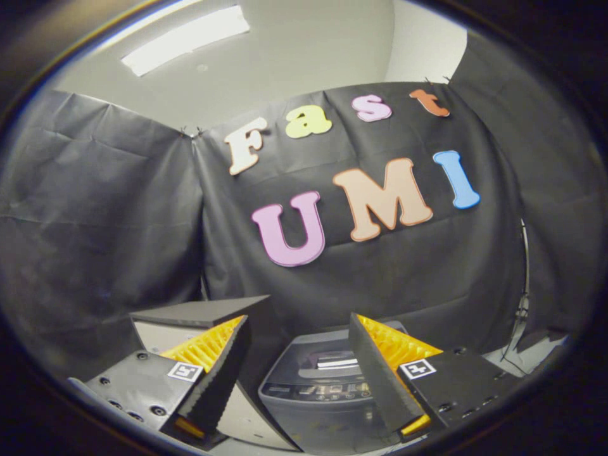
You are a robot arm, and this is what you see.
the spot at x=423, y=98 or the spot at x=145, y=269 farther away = spot at x=423, y=98
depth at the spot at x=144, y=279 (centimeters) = 63.9
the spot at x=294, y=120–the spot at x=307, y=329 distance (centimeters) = 115.7
